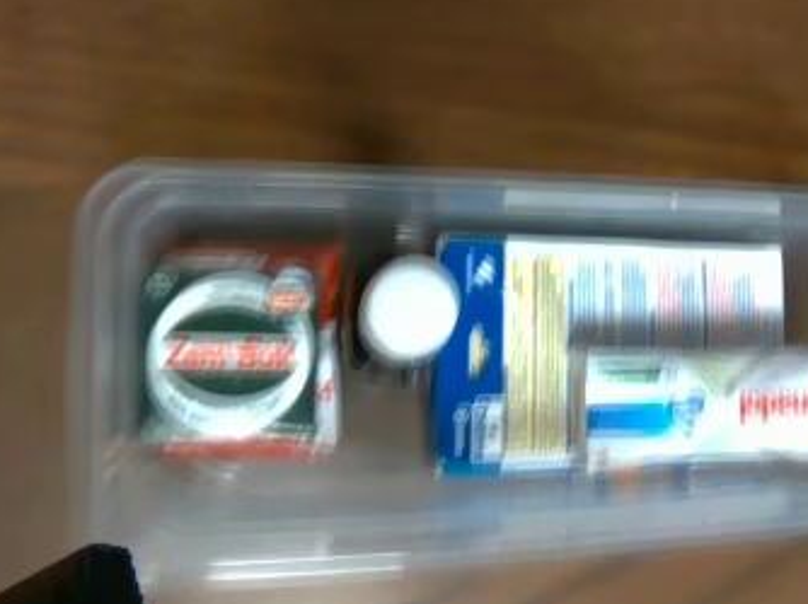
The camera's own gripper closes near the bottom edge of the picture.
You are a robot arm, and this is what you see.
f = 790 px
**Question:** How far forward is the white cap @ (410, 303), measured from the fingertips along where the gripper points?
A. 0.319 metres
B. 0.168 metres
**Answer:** B

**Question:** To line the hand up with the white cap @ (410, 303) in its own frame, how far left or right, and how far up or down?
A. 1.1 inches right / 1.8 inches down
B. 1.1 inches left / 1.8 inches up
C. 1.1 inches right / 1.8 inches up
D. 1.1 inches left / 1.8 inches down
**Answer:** D

